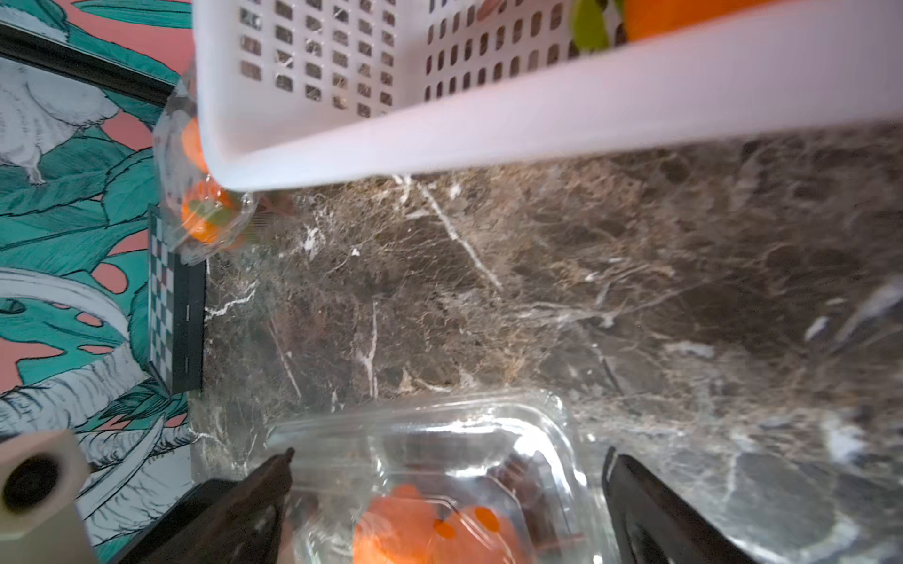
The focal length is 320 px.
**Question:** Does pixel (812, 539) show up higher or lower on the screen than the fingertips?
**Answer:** Lower.

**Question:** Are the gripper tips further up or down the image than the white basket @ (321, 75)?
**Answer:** Down.

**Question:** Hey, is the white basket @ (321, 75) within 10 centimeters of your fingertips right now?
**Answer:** Nope.

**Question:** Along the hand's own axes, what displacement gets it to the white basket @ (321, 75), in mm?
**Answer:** 68 millimeters left, 108 millimeters up and 132 millimeters forward.

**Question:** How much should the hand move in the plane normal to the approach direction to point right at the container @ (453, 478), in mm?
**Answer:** 3 millimeters right and 103 millimeters down.

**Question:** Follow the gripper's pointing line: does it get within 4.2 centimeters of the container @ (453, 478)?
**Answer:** Nope.

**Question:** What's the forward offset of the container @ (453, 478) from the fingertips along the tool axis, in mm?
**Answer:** 68 millimeters.

